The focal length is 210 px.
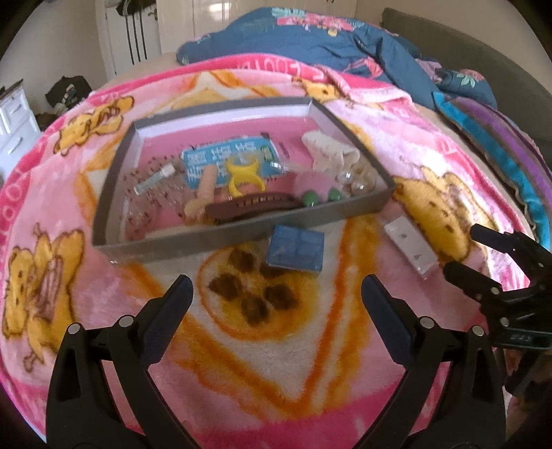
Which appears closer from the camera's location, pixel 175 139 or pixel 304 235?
pixel 304 235

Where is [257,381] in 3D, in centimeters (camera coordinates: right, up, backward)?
(-1.3, -11.2, -11.6)

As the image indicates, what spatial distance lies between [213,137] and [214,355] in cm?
26.9

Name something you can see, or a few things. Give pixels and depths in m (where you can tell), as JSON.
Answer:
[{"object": "small blue square box", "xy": [297, 249], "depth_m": 0.163}, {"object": "shallow grey cardboard tray", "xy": [242, 230], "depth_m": 0.168}, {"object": "brown toothed hair clip", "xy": [252, 206], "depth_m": 0.179}, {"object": "blue printed card", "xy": [221, 157], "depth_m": 0.251}, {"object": "yellow plastic ring", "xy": [246, 174]}]

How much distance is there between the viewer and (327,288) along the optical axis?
0.164m

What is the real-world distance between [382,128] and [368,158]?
158mm

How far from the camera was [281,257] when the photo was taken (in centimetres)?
16.1

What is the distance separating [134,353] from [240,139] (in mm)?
279

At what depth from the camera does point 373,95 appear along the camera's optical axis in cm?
41.7

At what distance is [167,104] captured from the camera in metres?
0.359

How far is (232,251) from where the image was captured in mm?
182

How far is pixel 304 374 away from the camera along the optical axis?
0.121 metres

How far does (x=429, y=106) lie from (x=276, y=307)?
765 mm

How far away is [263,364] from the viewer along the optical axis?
125 millimetres

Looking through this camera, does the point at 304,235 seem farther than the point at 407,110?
No

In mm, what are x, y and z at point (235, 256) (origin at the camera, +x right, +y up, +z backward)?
(-35, -31, -179)

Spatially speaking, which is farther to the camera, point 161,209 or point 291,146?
point 291,146

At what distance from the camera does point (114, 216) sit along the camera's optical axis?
7.01 inches
